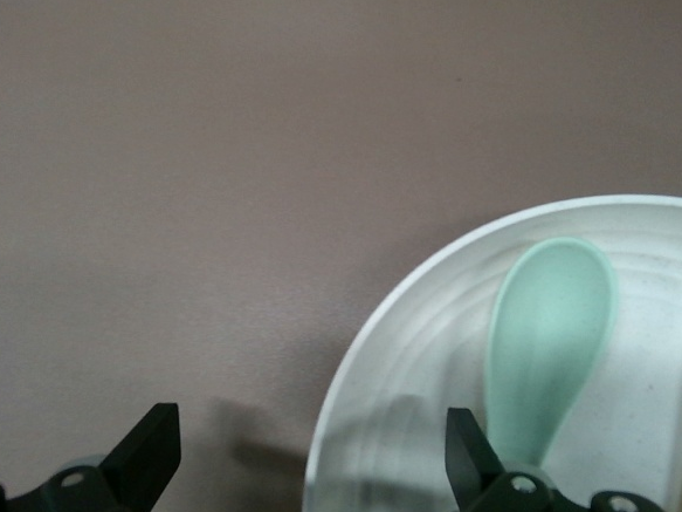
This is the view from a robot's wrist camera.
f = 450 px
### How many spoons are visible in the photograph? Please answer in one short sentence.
There is one spoon visible.

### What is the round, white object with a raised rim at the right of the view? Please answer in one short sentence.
It is a plate or shallow dish.

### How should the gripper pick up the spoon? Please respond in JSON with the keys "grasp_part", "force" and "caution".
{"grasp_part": "handle", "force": "gentle", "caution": "Avoid pressing against or tipping the dish beneath it."}

### Find the depth of pixel (418, 441). Round it. Say it as you would aloud.
six inches

